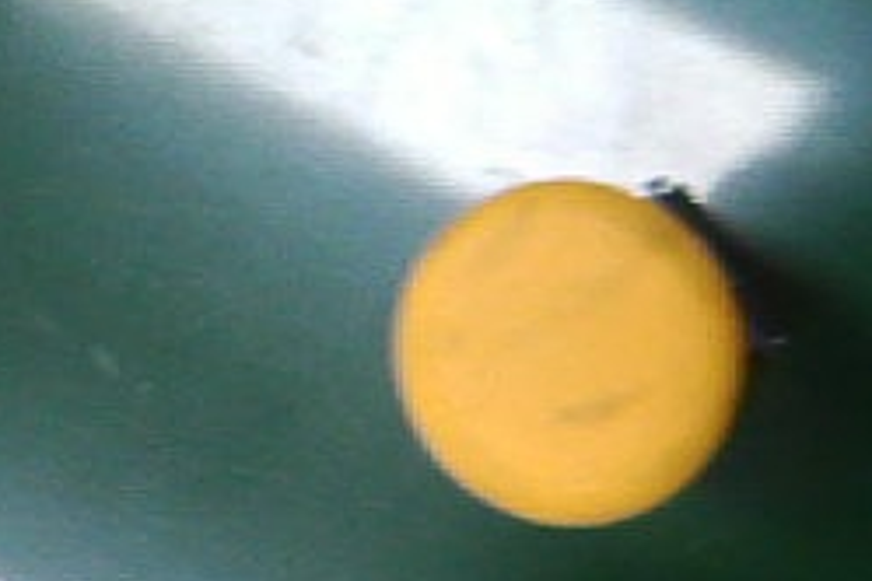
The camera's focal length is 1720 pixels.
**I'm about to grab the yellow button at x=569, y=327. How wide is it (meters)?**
0.032 meters

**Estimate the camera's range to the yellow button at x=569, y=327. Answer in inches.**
5.9 inches

